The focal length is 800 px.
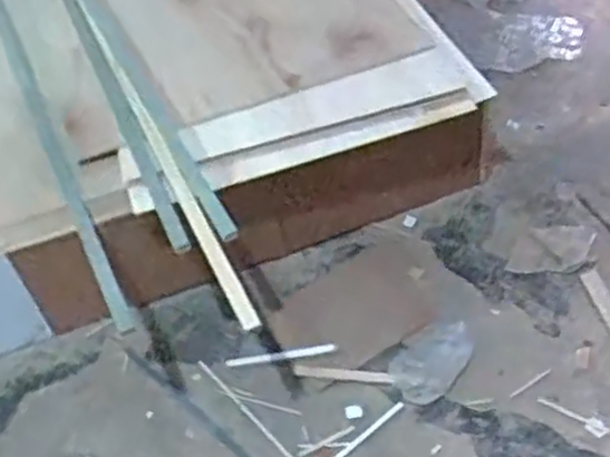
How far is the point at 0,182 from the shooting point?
2.00 metres

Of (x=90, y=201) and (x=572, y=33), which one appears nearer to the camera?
(x=90, y=201)

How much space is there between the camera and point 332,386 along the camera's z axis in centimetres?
181.5

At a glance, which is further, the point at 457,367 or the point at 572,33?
the point at 572,33

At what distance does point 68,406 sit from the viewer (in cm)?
181.6

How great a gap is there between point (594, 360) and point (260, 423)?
2.476 feet

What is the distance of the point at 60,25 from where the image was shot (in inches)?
87.75

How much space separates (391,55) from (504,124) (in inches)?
14.51

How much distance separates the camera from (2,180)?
2.00 metres

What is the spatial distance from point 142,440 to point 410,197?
89.2 cm

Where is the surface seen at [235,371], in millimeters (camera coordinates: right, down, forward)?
(-158, 332, 1859)

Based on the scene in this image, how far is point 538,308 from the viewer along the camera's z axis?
72.50 inches

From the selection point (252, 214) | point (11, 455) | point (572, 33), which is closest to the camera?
point (11, 455)

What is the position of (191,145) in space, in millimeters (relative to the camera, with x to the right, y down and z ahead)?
(-265, -194, 1904)

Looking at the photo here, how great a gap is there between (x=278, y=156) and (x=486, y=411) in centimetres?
73.0

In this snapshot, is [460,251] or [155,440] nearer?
[155,440]

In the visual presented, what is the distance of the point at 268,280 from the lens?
2.00 meters

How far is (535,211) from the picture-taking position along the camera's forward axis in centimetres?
203.4

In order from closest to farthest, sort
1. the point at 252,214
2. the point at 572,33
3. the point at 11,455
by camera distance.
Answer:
the point at 11,455, the point at 252,214, the point at 572,33

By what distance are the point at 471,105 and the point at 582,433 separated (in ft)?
2.50

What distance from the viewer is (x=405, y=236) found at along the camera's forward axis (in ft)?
6.79

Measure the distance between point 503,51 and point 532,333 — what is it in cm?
103.0

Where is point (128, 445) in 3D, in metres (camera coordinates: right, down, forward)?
(-0.383, 0.475, 1.768)
